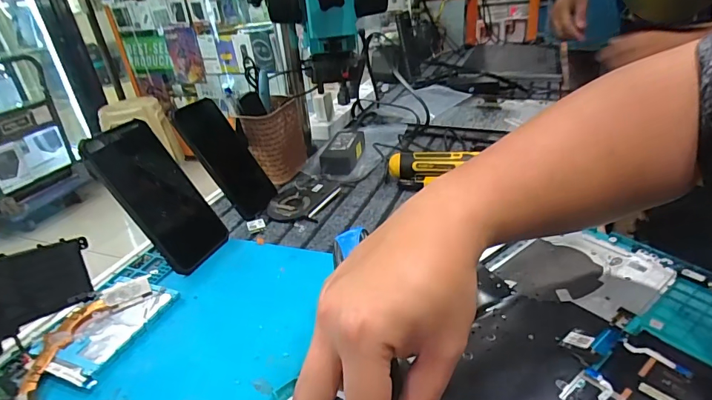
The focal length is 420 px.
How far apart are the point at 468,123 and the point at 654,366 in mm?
508

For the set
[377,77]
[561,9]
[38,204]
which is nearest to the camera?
[561,9]

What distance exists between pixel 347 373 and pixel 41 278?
0.32 meters

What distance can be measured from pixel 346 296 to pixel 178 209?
0.30 metres

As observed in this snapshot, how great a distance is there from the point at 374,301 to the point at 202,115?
1.400ft

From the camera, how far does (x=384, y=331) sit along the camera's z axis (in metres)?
0.22

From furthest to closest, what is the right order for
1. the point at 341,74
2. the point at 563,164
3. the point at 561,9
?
the point at 561,9 → the point at 341,74 → the point at 563,164

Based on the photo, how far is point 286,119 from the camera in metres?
0.61

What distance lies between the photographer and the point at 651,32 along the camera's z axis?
0.77 meters

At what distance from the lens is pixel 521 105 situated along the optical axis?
2.702 ft

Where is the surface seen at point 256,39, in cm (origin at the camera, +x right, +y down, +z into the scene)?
(-56.8, -91.5, 241.6)

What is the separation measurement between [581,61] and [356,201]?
115.7cm

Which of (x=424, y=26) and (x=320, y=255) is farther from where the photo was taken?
(x=424, y=26)

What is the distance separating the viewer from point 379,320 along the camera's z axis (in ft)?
0.72

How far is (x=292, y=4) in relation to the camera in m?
0.54

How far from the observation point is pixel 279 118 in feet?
1.95

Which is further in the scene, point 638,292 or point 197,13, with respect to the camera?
point 197,13

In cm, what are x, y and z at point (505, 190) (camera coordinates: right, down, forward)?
(9.4, -0.6, 26.6)

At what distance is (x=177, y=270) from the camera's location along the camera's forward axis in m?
0.44

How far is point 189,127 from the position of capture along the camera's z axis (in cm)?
53.1

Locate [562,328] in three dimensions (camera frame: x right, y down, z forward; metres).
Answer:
(0.165, 0.103, 0.338)

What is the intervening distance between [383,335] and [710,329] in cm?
28.9

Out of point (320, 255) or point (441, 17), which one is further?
point (441, 17)
